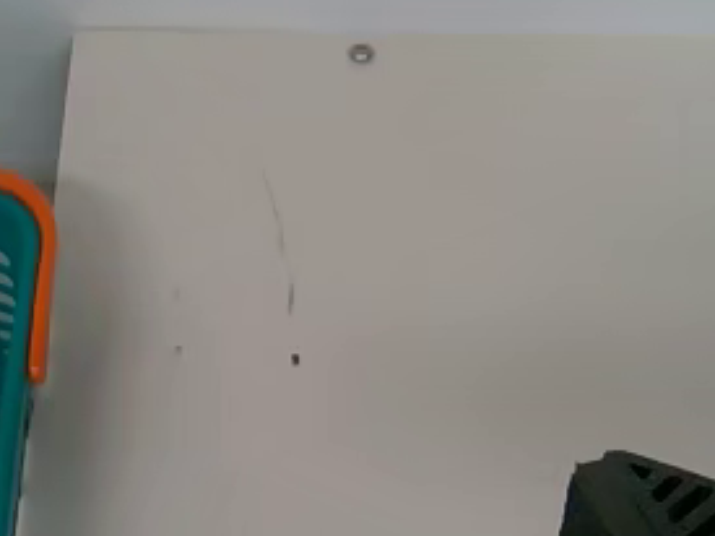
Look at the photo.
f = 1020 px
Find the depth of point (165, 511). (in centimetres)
44.9 centimetres, roughly.
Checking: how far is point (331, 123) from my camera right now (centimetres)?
Approximately 58.5 centimetres.
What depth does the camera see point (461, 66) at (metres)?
0.616 metres or so.
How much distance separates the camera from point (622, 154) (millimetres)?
It's 590 millimetres away.
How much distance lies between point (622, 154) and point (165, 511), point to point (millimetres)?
They're about 322 millimetres apart.
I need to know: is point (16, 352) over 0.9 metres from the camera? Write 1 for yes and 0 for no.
0
